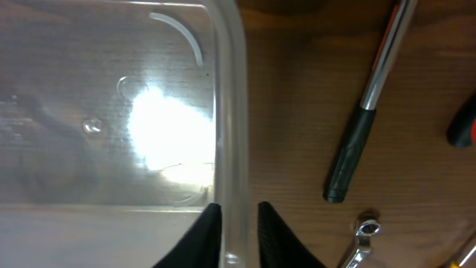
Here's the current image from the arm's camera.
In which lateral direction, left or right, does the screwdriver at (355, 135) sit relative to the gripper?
Hmm, right.
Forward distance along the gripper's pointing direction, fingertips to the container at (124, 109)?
Approx. 8.2 cm.
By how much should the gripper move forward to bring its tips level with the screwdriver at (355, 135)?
About 7.5 cm.
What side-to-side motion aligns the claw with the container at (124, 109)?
About 7.5 cm left.
